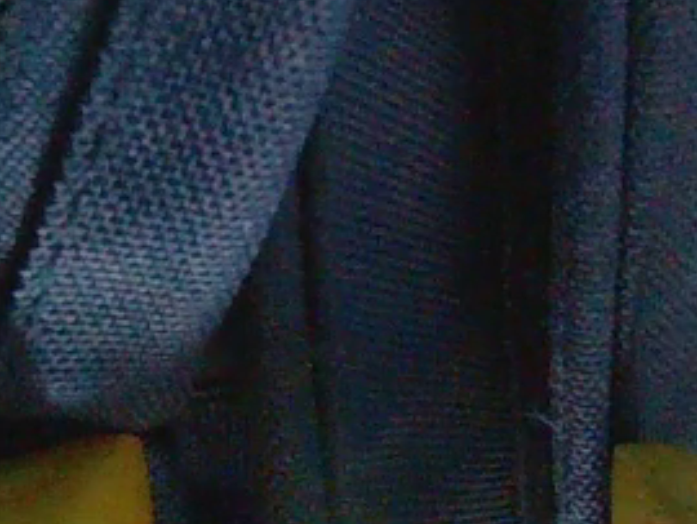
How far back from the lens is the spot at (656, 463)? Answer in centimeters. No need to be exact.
approximately 9cm
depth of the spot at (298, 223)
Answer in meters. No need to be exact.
approximately 0.09m
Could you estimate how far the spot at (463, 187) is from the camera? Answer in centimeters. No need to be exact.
approximately 9cm
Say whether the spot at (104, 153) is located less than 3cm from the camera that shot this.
nope
